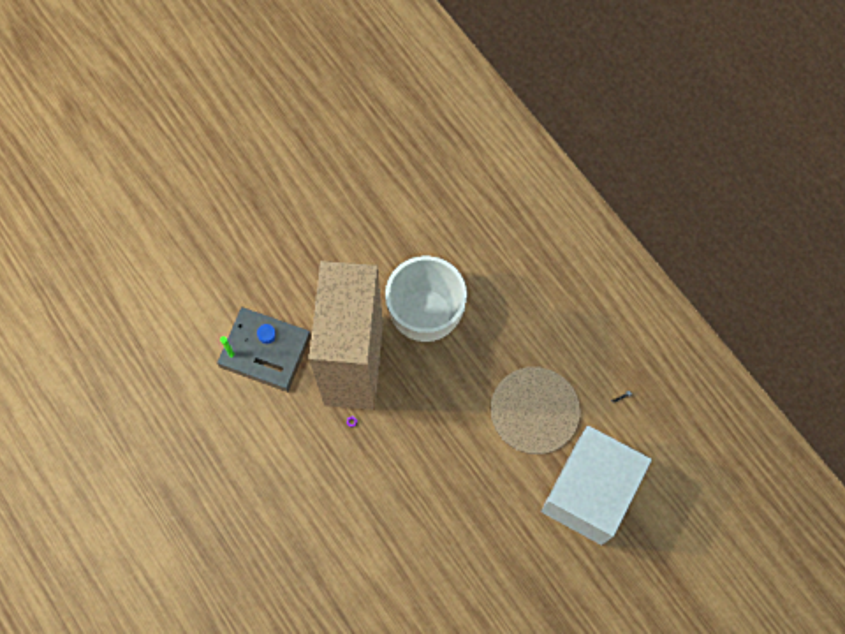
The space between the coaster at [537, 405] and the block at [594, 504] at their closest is 0.3 inches.
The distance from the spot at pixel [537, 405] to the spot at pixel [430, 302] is 6.3 inches.
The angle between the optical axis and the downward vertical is 18 deg.
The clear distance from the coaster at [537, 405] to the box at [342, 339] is 4.8 inches.
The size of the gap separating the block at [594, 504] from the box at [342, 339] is 7.9 inches.
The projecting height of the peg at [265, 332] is 0.4 inches.
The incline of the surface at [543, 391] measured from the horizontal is 0 deg.
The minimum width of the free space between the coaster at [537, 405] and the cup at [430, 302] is 3.0 inches.
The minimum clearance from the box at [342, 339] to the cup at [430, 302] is 0.2 inches.
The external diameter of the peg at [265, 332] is 0.7 inches.
